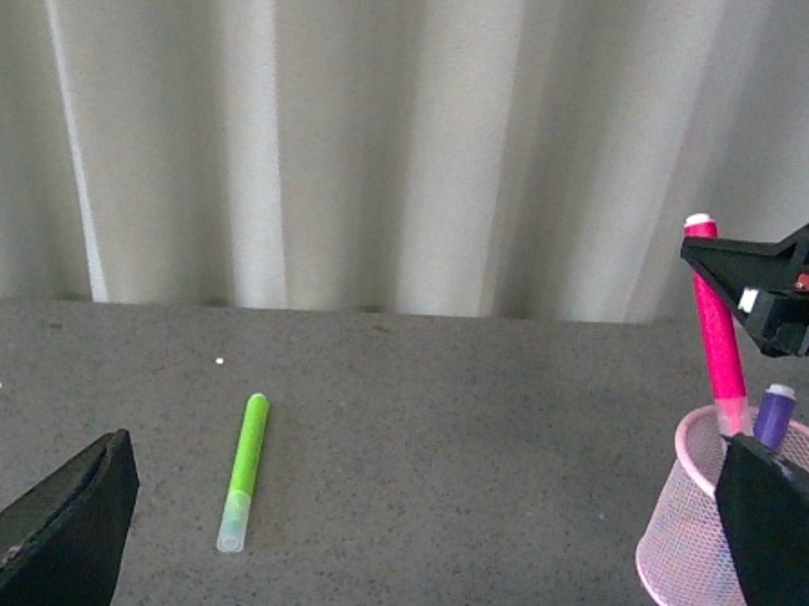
The gap between the jaw tips and the pink pen at pixel [719, 335] is about 11.7 inches.
The fingertips would draw even with the purple pen at pixel [779, 400] after a forward move of 9.1 inches.
Compared with the jaws, the purple pen at pixel [779, 400] is off to the right.
